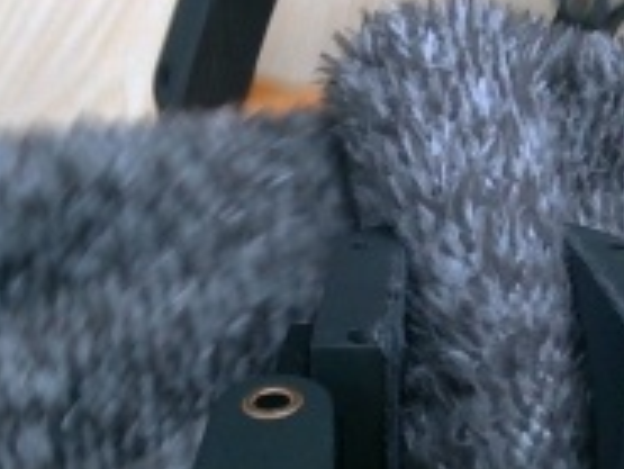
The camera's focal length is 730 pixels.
The distance from the camera to the surface at [430, 210] comes out to 8.6 cm.
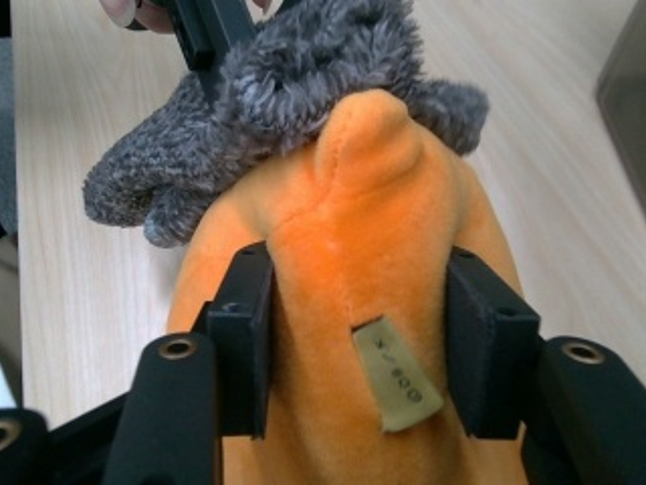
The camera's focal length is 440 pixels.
The distance from the camera to the small tan tag @ [398, 374] comes out to 8.3 cm.
